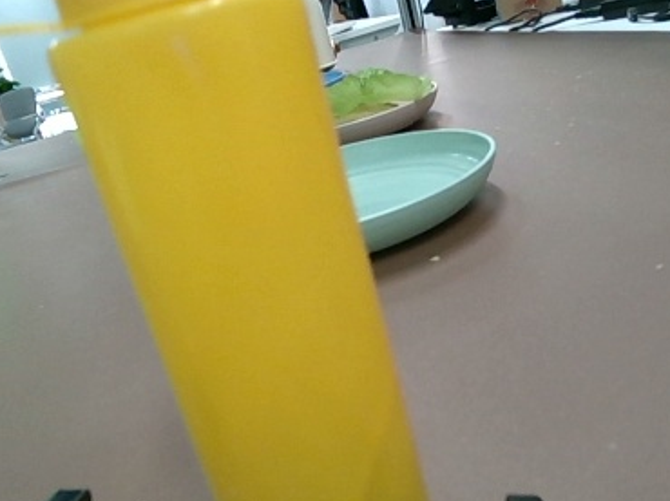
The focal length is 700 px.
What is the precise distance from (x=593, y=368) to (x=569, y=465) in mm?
48

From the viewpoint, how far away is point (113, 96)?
11.2 cm

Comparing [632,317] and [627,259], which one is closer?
[632,317]

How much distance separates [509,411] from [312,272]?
0.386ft

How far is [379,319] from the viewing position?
14.1 centimetres

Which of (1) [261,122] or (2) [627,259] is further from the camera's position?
(2) [627,259]

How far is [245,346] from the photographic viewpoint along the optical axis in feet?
0.41

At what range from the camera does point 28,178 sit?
1073 millimetres

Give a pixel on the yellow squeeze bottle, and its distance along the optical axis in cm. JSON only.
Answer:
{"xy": [230, 252], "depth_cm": 11.9}

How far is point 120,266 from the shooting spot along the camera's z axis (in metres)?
0.49

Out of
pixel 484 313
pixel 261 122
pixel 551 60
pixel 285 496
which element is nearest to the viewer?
pixel 261 122

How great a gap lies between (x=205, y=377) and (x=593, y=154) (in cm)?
37.1

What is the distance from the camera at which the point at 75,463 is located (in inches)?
10.05

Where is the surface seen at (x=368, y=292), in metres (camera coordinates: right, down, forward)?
(0.007, 0.008, 0.137)

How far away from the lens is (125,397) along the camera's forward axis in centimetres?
29.5

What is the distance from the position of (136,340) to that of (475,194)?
19.5 centimetres

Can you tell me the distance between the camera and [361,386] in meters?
0.13

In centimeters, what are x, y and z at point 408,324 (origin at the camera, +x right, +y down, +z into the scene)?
(3.0, 3.1, 28.8)
